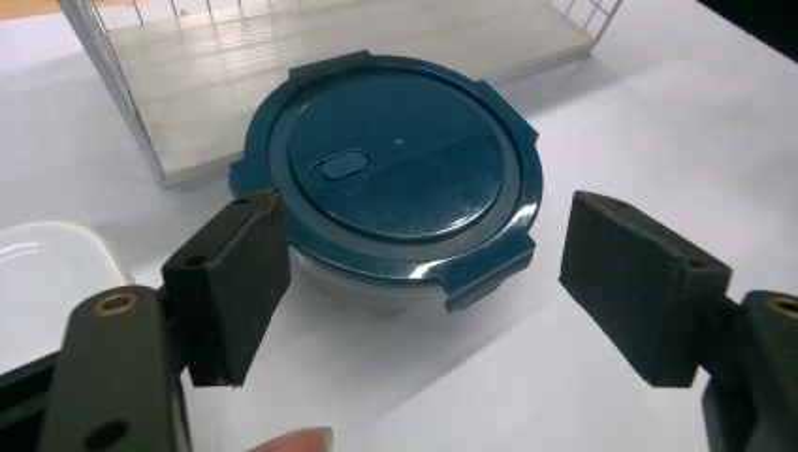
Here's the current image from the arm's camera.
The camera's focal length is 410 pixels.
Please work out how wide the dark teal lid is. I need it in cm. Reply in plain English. The breadth of the dark teal lid is about 14.2 centimeters.
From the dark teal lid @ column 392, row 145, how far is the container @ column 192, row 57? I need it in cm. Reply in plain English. In the real scene, the dark teal lid @ column 392, row 145 and the container @ column 192, row 57 are separated by 19.6 centimeters, point to point.
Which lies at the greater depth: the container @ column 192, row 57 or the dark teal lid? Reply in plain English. Ranking the container @ column 192, row 57 and the dark teal lid by depth, the farther comes out as the container.
